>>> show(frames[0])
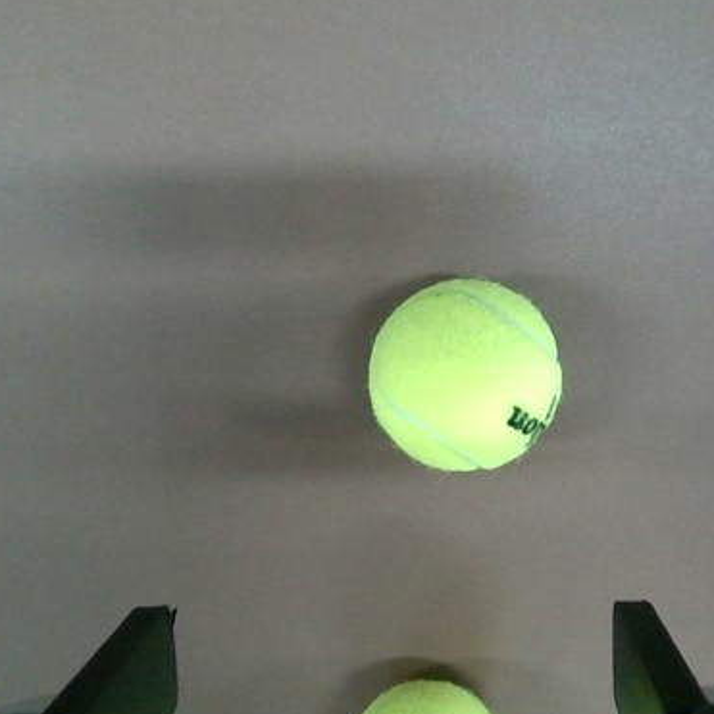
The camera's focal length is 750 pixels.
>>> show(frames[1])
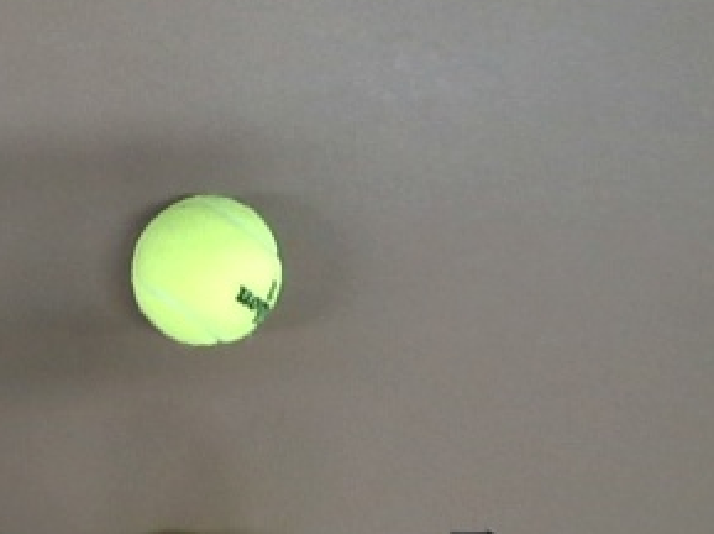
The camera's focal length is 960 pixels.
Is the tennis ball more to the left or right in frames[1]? left
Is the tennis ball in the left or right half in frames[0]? right
